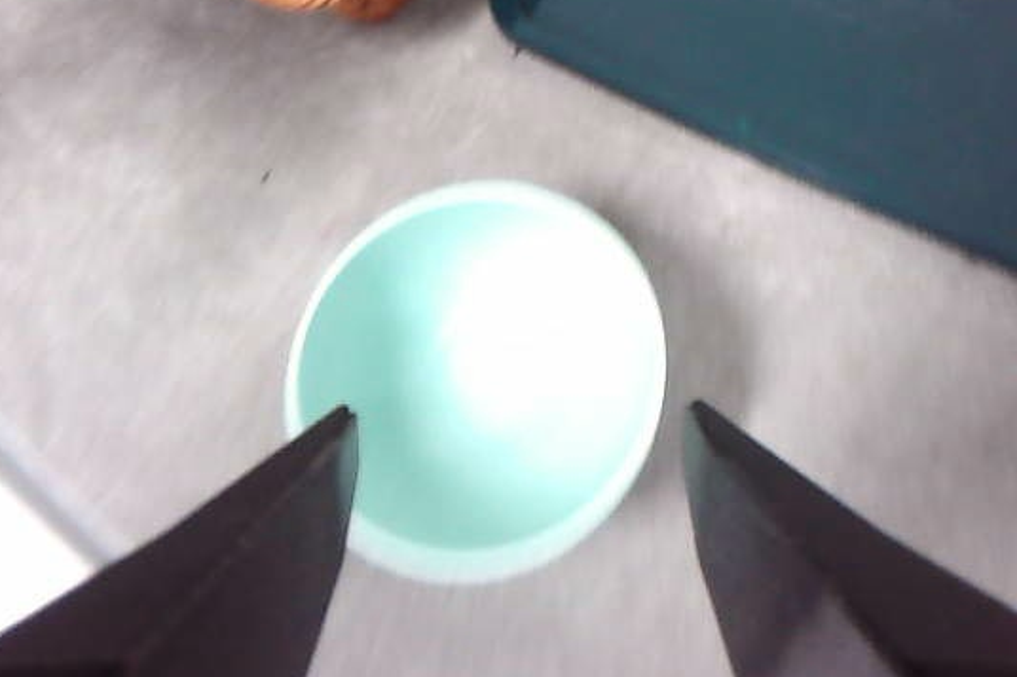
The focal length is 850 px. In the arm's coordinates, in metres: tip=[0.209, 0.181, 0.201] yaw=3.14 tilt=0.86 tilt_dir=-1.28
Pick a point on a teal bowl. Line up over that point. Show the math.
Teal bowl: pixel (479, 376)
Going straight down, the gripper lands at: (689, 547)
Error right in the image ≈ -0.072 m
Error up in the image ≈ 0.060 m
Image right, in the arm's axes = (cos(yaw), sin(yaw)) = (cos(3.14), sin(3.14)) = (-1.000, 0.002)
Image up, in the arm's axes = (-sin(yaw), cos(yaw)) = (-0.002, -1.000)
Move = error right × image right + error up × image up = -0.072 × (-1.000, 0.002) + 0.060 × (-0.002, -1.000) = (0.072, -0.060) m
Target = tip + move = (0.209, 0.181) + (0.072, -0.060) = (0.281, 0.121) m
Distance to move = √(0.072² + (-0.060)²) = 0.094 m
Lined up already (within 0.02 m)? 0.094 ≥ 0.02, so no
